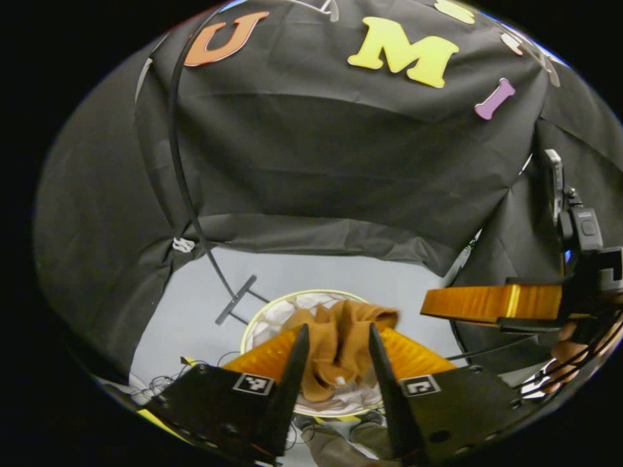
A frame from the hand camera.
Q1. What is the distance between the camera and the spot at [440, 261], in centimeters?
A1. 104.9

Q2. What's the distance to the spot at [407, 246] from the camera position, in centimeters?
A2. 107.0

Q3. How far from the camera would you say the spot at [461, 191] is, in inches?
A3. 28.1

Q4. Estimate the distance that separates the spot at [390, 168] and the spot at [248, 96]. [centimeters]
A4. 57.4

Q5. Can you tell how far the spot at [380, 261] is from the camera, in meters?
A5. 1.152

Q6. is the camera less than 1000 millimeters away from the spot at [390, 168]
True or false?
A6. true

